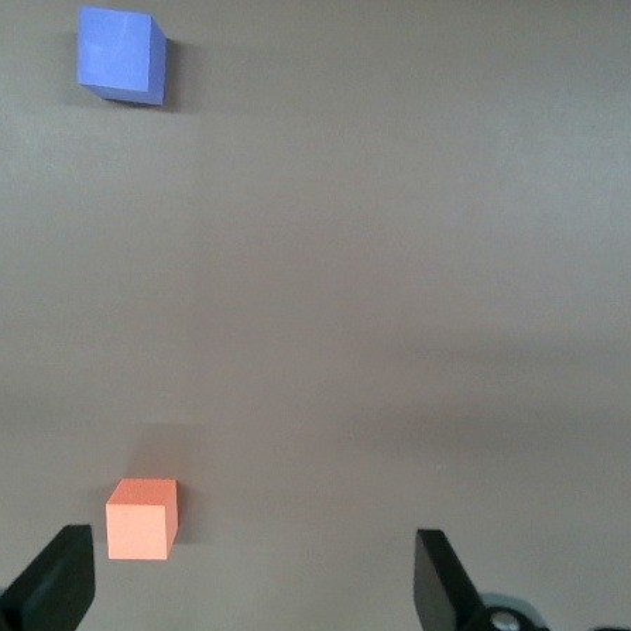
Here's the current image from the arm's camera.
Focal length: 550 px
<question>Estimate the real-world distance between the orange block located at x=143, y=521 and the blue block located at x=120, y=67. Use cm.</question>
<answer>42.6 centimeters</answer>
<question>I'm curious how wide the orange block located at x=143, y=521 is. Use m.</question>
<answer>My estimate is 0.072 meters.</answer>
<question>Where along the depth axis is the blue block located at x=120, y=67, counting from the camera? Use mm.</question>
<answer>Roughly 457 millimeters from the viewpoint.</answer>
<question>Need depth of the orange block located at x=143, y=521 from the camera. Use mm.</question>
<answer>The depth is 553 millimeters.</answer>
